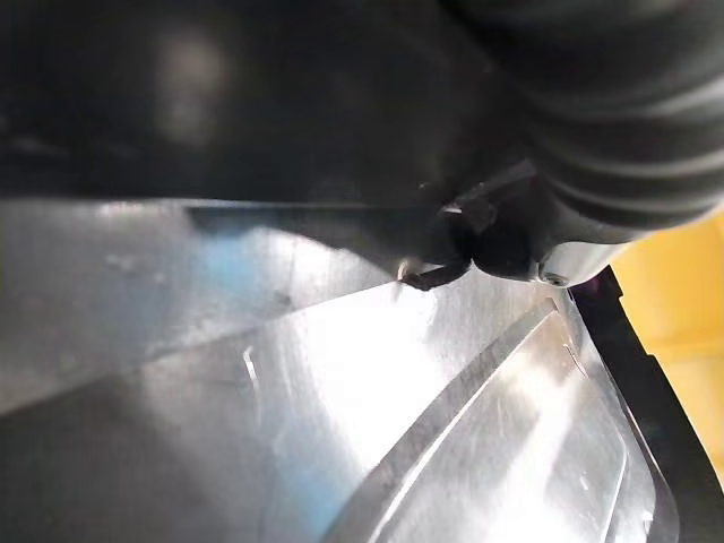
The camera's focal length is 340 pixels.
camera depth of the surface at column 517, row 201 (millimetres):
85
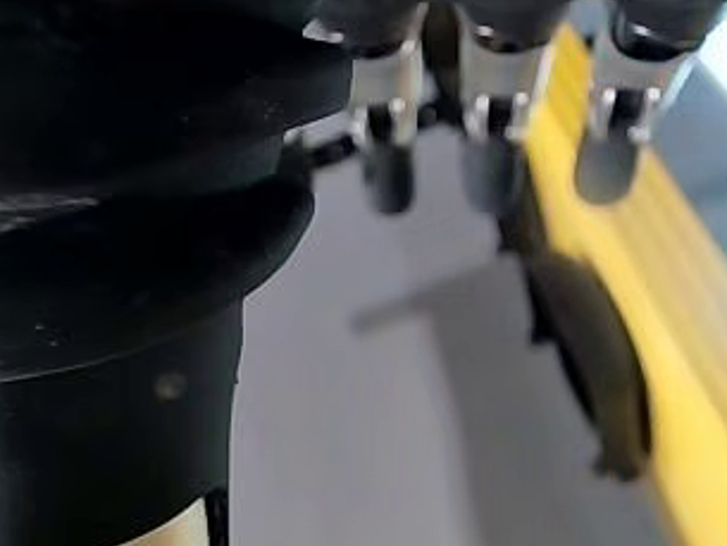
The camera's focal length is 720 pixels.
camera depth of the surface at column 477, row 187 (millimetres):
201
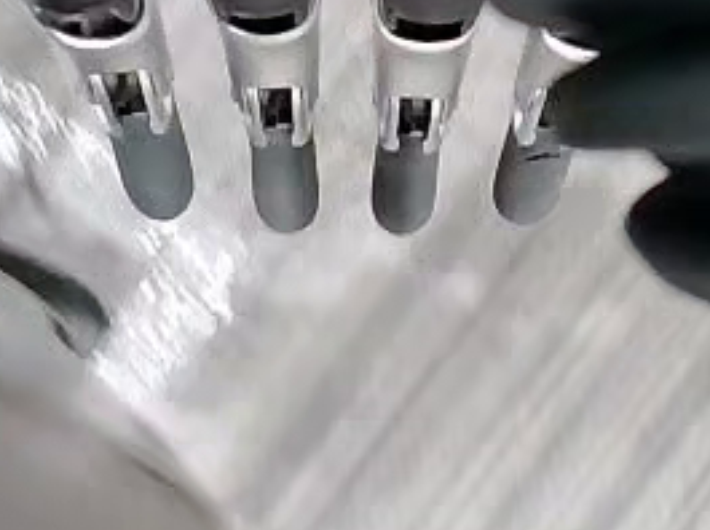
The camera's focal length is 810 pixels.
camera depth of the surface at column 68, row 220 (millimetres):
569
